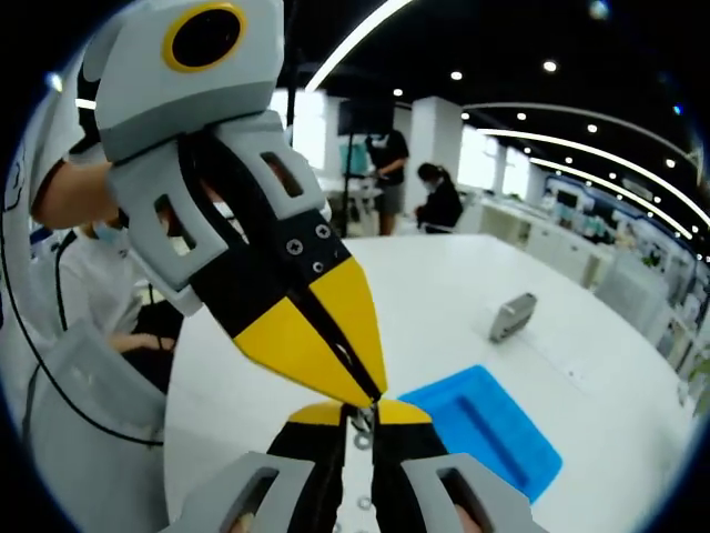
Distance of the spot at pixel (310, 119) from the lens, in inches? Around 120.9 in.
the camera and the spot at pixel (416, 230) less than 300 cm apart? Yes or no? yes
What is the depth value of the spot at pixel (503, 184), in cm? Roughly 438.2 cm from the viewpoint.
